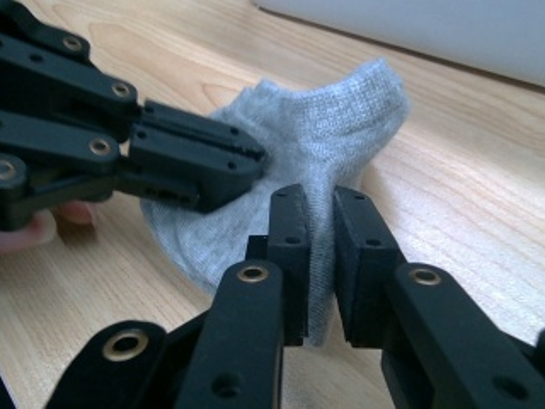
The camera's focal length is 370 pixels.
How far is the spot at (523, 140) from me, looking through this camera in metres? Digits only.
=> 0.136
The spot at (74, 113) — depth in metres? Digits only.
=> 0.119
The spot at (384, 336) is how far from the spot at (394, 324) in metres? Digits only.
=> 0.006
